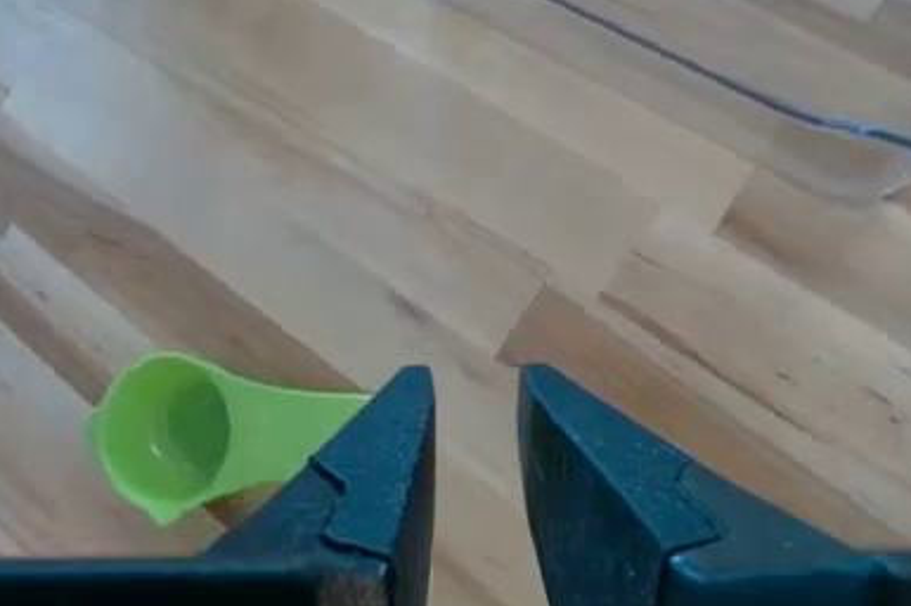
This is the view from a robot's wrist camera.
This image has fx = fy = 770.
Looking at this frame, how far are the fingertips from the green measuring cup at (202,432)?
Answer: 0.269 m.
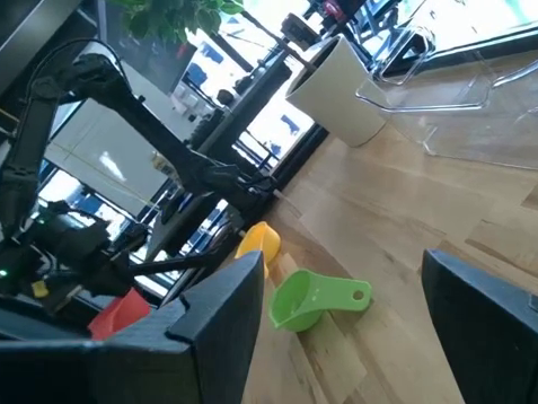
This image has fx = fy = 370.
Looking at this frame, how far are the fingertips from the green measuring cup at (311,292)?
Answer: 0.269 m.
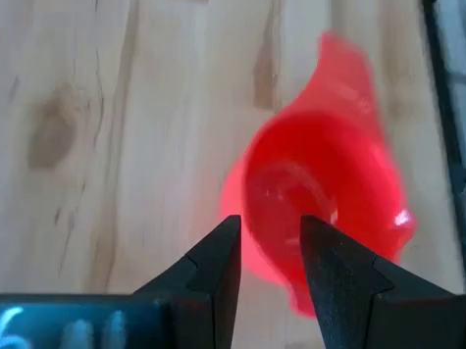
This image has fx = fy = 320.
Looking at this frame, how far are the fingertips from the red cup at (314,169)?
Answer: 0.065 m.
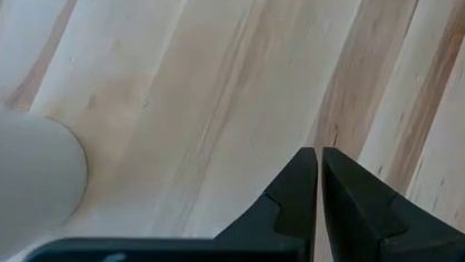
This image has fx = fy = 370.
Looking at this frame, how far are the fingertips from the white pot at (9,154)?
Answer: 0.192 m.
